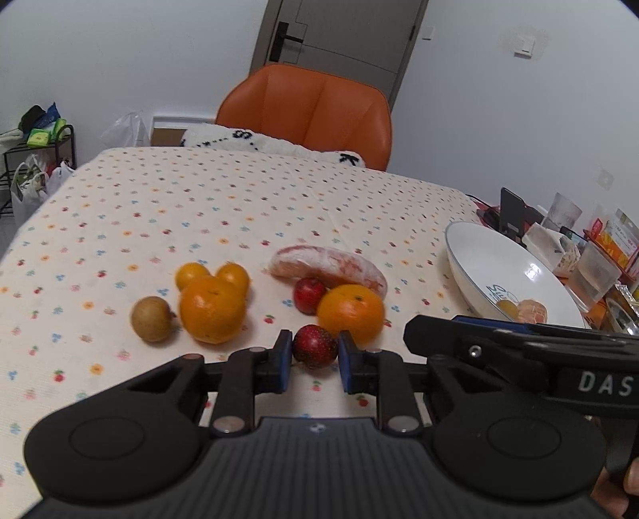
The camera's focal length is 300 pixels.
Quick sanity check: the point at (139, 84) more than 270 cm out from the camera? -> no
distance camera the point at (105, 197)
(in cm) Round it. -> 25 cm
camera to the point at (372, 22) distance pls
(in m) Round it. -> 1.25 m
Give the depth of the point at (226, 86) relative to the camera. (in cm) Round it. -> 133 cm
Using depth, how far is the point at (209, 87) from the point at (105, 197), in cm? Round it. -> 142 cm
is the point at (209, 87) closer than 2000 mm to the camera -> yes
